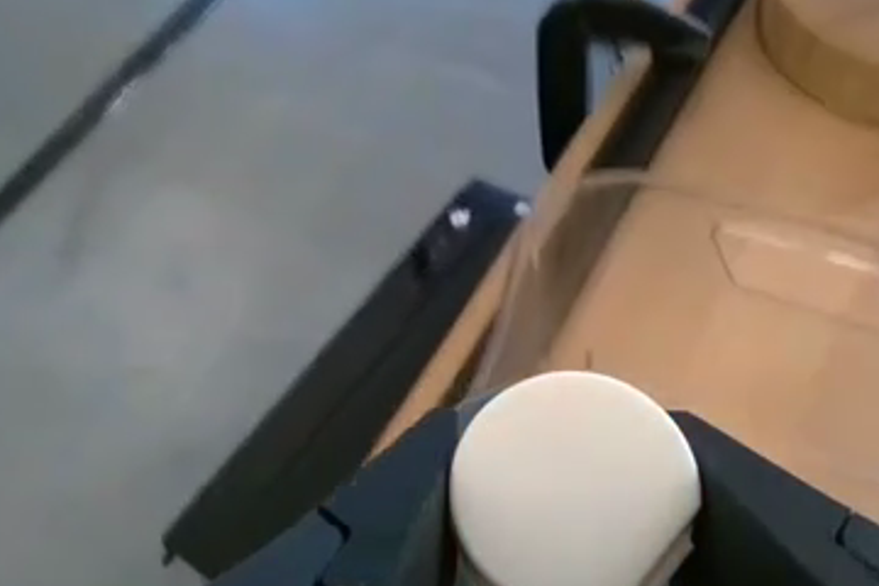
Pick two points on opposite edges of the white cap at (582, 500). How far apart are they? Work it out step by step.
Actual size ≈ 2.7 cm
Endpoints: (458, 532), (697, 472)
Size in pixels = √((697 - 458)² + (532 - 472)²) = 246 px
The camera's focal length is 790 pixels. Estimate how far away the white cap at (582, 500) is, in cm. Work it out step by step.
Distance from the camera = focal length × actual size / size in pixels = 790 × 2.7 / 246 = 8.7 cm
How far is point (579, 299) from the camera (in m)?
0.324
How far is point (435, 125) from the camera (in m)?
1.537
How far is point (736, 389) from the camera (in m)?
0.299
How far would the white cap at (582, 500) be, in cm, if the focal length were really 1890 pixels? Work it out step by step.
Distance from the camera = focal length × actual size / size in pixels = 1890 × 2.7 / 246 = 20.7 cm
